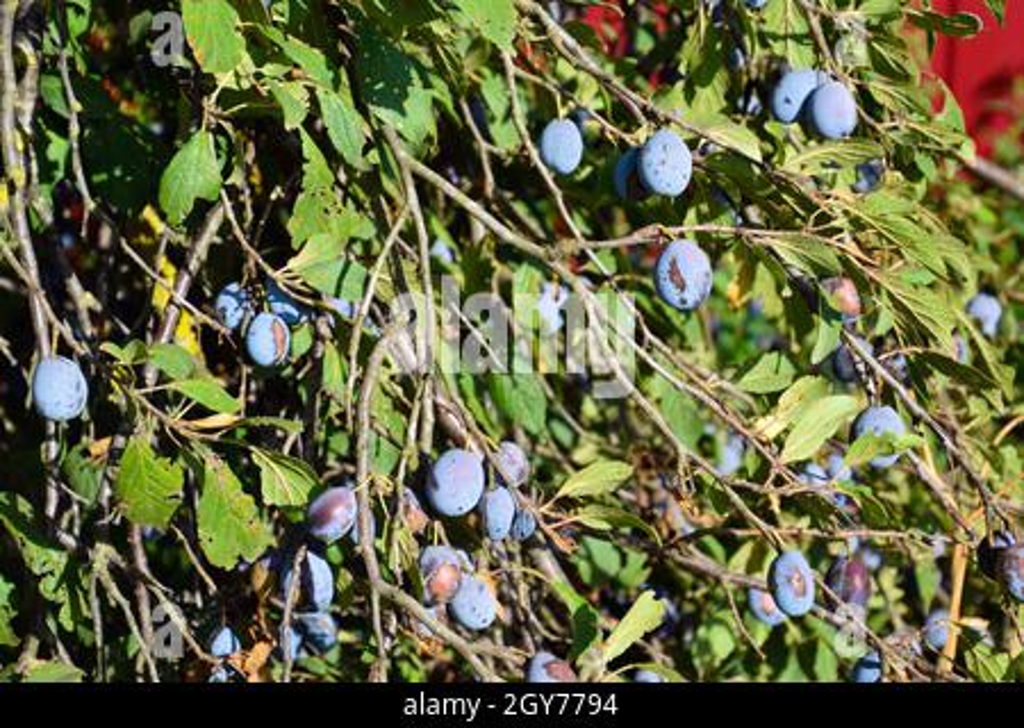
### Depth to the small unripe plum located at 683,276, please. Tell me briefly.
Roughly 101.2 cm.

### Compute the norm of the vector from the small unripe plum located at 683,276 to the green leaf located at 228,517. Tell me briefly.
About 23.0 cm apart.

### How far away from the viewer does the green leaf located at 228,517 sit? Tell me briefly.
Maybe 100.4 cm.

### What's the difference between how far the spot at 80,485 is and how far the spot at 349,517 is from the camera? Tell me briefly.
About 14.0 cm further away.

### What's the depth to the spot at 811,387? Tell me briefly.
Maybe 105.8 cm.

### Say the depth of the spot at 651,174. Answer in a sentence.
The depth is 101.6 cm.

